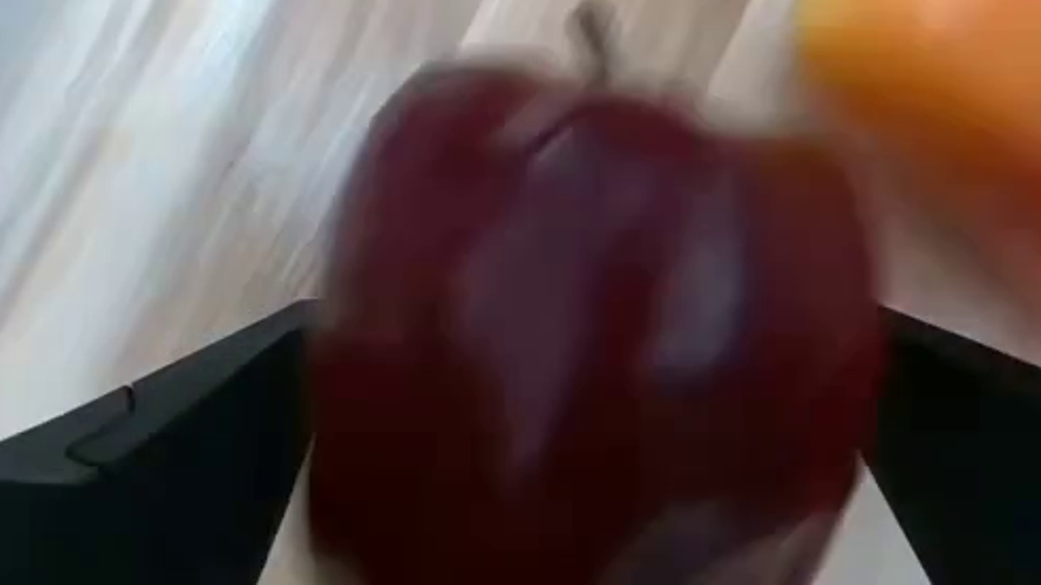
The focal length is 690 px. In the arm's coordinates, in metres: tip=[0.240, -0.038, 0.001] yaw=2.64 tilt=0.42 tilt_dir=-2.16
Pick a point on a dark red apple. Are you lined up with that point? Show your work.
Dark red apple: at (601, 321)
Where the gripper would land: (574, 330)
Gap right in the picture ≈ -0.002 m
Gap up in the picture ≈ 0.005 m
Picture right, in the arm's axes = (cos(yaw), sin(yaw)) = (cos(2.64), sin(2.64)) = (-0.877, 0.481)
Picture up, in the arm's axes = (-sin(yaw), cos(yaw)) = (-0.481, -0.877)
Move = gap right × picture right + gap up × picture up = -0.002 × (-0.877, 0.481) + 0.005 × (-0.481, -0.877) = (-0.001, -0.005) m
Target = tip + move = (0.240, -0.038) + (-0.001, -0.005) = (0.239, -0.043) m
Length of the move = √((-0.001)² + (-0.005)²) = 0.005 m
Lined up (within 0.02 m)? 0.005 < 0.02, so yes
